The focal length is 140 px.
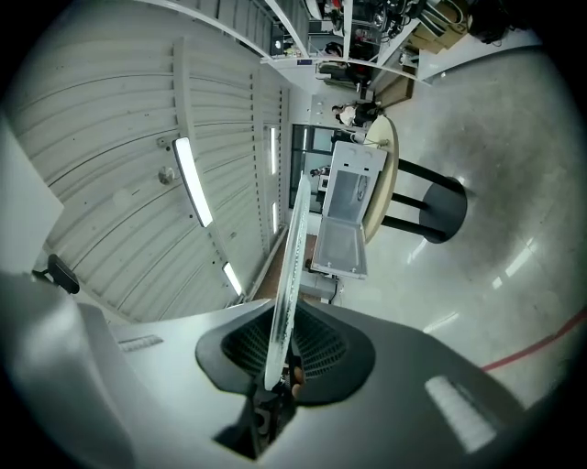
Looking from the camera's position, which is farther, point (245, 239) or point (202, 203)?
point (245, 239)

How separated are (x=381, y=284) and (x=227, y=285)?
3843 mm

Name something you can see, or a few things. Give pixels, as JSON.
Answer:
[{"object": "plate", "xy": [286, 284]}]

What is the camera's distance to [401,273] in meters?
1.41

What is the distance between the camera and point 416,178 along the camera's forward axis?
4.399 feet

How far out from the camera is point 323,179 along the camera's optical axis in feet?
12.17

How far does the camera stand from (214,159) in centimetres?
223.0

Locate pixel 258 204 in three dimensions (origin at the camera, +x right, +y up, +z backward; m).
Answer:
(-1.183, 0.948, -4.537)

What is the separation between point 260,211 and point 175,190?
3.22m

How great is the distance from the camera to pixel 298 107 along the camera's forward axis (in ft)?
12.88

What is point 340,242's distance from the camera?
70.9 centimetres

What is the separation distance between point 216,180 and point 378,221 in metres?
2.85

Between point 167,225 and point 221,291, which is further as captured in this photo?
point 221,291

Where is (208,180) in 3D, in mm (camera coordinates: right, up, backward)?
(-1584, 974, -2273)

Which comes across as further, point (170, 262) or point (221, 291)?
point (221, 291)

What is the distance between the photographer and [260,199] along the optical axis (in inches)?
177.36

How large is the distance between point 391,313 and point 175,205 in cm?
333.7

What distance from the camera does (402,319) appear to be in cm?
111.6
